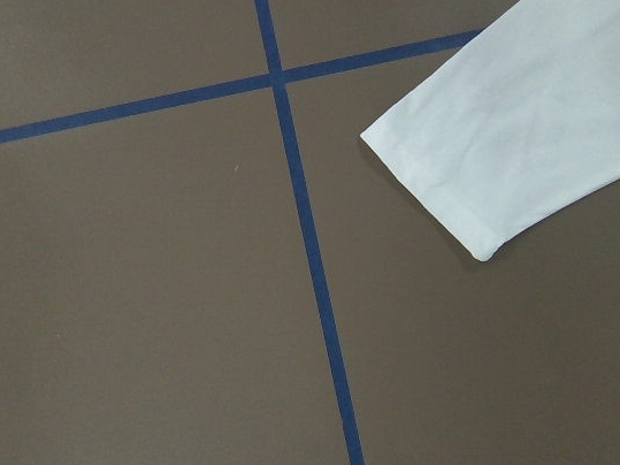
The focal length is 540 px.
From where this photo was taken, how far away is the spot at pixel column 454, row 428, in centimeters? Round it. Reply in plain English. The scene depth at the spot at pixel column 454, row 428 is 38 centimeters.
At what distance from the camera does the spot at pixel column 540, row 411 appear, in centimeters? Round it. Reply in plain English. The estimated depth of the spot at pixel column 540, row 411 from the camera is 38 centimeters.
What's the spatial distance between the spot at pixel column 94, row 210 and the spot at pixel column 369, row 59, in centimeters? Round it. Reply in plain English. Taking depth into account, the spot at pixel column 94, row 210 and the spot at pixel column 369, row 59 are 23 centimeters apart.
Please give distance of the spot at pixel column 454, row 428 from the spot at pixel column 55, row 152. Measure in centimeters. Round it. Reply in plain English. Taking depth into account, the spot at pixel column 454, row 428 and the spot at pixel column 55, row 152 are 35 centimeters apart.
Depth reading at the spot at pixel column 369, row 59, in centimeters? Round it. Reply in plain English. The spot at pixel column 369, row 59 lies at roughly 39 centimeters from the camera.
How far off is the spot at pixel column 532, row 169 from whoever took this picture, in centimeters? Round it. Reply in plain English. The spot at pixel column 532, row 169 is at a depth of 38 centimeters.
